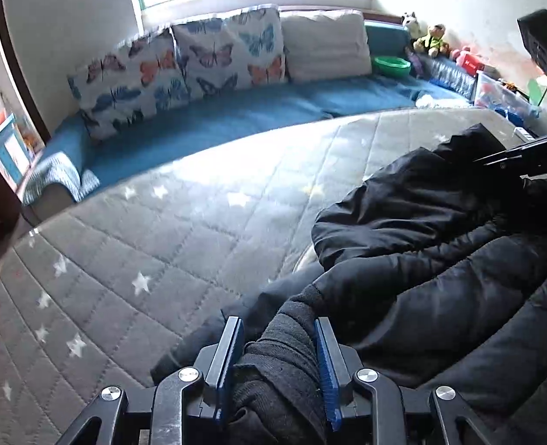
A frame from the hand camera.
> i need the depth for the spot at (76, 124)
Around 115.2 cm.
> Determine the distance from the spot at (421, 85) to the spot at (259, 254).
Roughly 201.5 cm.
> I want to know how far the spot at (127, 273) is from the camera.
Looks like 29.6 cm.
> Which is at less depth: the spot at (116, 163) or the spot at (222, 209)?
The closer one is the spot at (222, 209).
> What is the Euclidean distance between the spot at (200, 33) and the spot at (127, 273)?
Roughly 152.6 cm in a straight line.
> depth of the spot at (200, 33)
Depth: 123.0 cm.
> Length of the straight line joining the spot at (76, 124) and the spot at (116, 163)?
That's roughly 46.5 cm.
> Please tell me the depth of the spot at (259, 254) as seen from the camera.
30.1 cm from the camera.
